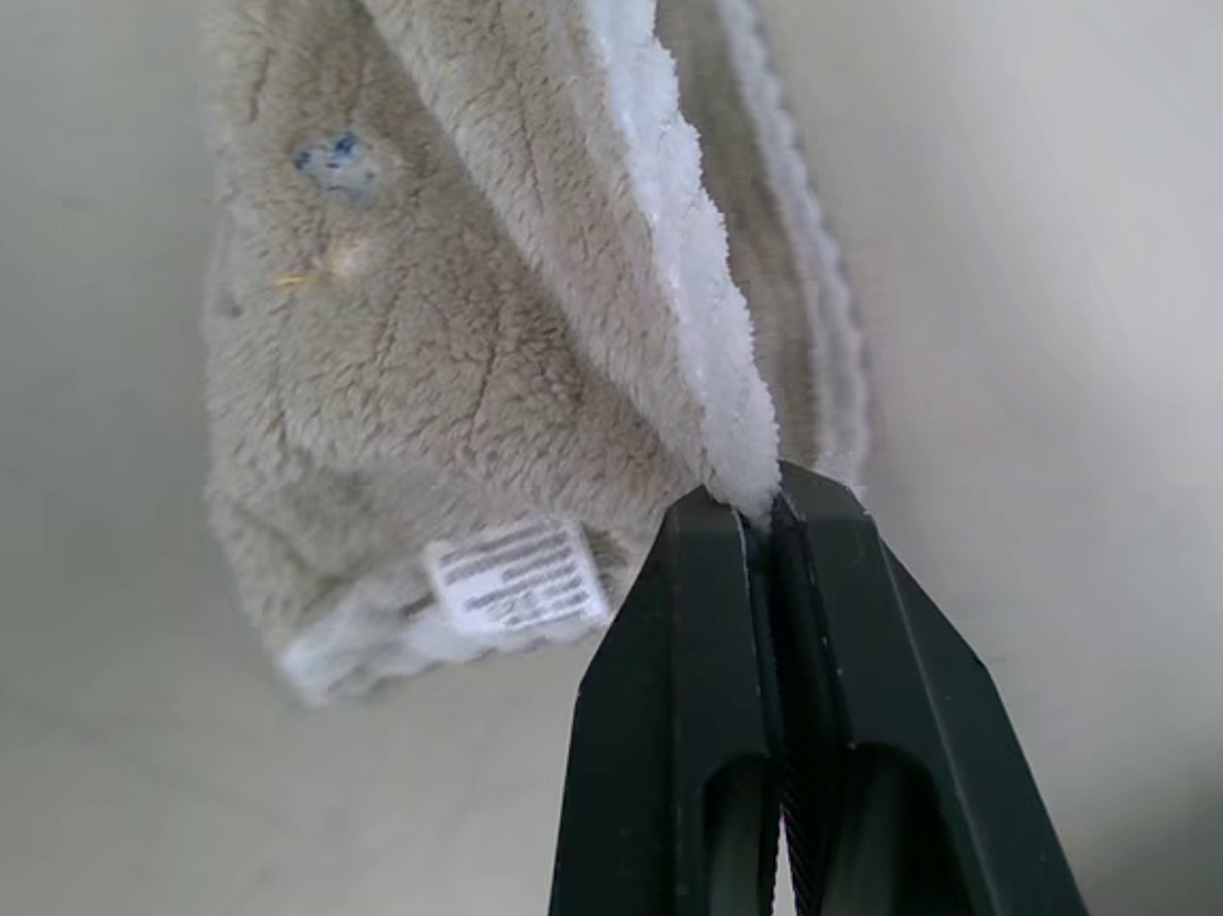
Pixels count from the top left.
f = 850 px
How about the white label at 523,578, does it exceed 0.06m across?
no
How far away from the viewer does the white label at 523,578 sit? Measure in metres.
0.119m
